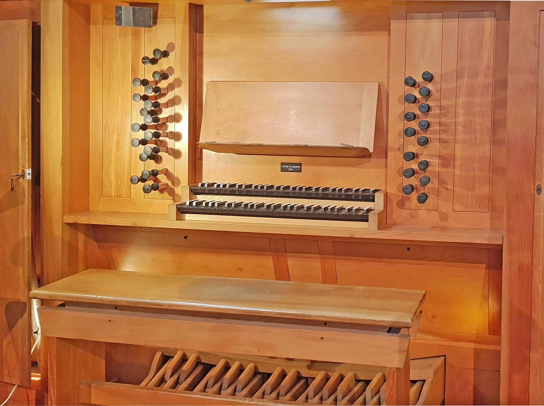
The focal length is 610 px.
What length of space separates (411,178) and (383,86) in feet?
1.71

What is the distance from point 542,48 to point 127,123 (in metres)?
2.27

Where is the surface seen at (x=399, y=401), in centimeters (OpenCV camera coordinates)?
(53, 83, 253)

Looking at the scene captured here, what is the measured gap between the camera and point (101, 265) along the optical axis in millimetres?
3654

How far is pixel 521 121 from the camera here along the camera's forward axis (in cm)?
283

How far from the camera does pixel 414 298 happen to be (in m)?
2.75

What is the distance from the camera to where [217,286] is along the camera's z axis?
2.95 meters

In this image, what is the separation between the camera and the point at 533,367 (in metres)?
2.90

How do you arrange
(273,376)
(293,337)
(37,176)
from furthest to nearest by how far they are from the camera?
(37,176)
(273,376)
(293,337)

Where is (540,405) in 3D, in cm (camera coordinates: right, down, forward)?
(129, 97, 292)

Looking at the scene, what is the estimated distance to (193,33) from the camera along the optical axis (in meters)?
3.52

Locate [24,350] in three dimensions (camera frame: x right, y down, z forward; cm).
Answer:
(-143, 85, 349)

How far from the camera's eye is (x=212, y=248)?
11.3 feet

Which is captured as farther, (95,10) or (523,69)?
(95,10)

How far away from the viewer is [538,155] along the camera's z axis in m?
2.83

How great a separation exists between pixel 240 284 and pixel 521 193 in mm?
1410

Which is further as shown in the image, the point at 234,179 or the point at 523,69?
the point at 234,179

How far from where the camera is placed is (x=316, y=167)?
3.42m

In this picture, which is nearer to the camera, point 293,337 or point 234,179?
point 293,337

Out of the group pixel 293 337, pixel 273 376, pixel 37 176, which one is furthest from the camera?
pixel 37 176

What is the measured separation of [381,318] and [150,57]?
205 centimetres

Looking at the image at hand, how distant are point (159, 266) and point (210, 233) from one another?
380mm

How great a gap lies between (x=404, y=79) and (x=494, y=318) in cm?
132
